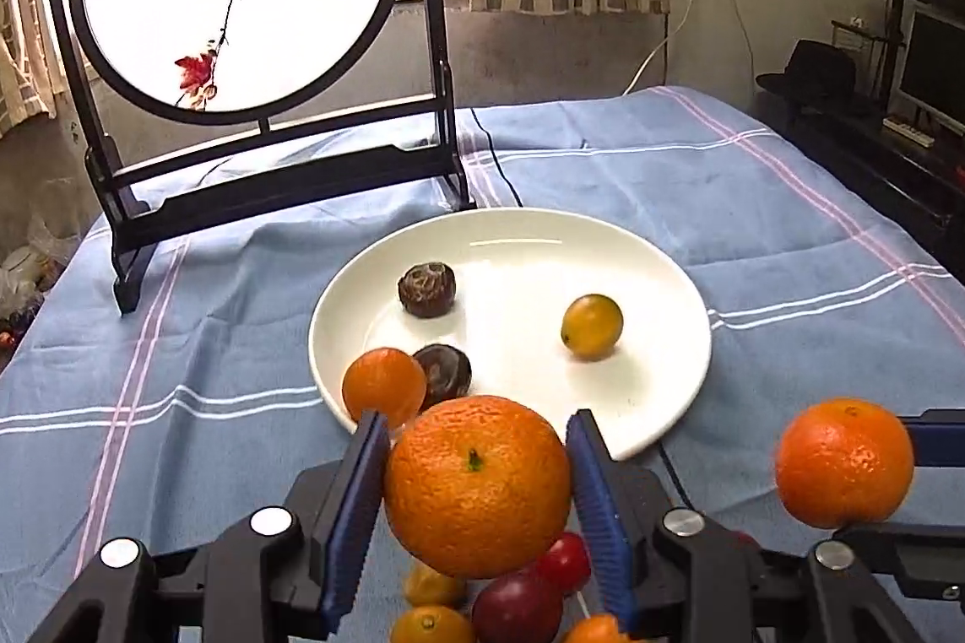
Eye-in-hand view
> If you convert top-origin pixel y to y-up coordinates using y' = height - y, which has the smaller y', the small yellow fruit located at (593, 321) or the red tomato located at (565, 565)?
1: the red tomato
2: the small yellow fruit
1
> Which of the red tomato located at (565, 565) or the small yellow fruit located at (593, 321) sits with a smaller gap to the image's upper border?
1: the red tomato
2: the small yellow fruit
2
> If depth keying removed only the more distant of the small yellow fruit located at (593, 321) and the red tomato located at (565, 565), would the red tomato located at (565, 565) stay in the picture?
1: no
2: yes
2
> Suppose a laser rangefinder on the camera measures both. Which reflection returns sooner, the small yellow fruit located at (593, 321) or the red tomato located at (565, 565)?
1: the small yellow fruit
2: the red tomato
2
